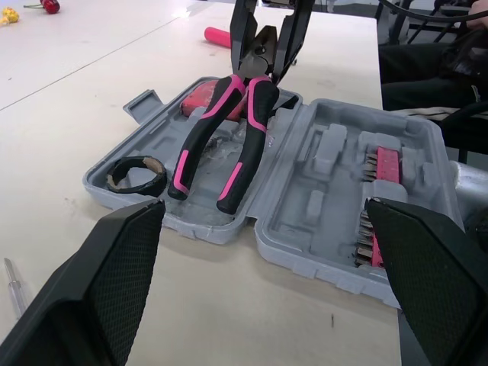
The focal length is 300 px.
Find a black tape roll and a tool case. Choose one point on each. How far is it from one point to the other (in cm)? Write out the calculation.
Black tape roll: at (153, 188), depth ≈ 21.1 cm
Tool case: at (306, 196), depth ≈ 22.4 cm
Offset in the image plane ≈ 11.1 cm
Depth offset = 22.4 - 21.1 = 1.3 cm
Total distance = √(offset in the image plane² + depth offset²) = √(11.1² + 1.3²) = 11.2 cm
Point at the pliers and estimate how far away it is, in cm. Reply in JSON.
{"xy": [252, 76], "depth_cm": 22.4}
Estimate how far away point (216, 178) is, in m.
0.24
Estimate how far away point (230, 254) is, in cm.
19.2
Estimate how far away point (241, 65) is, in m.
0.23
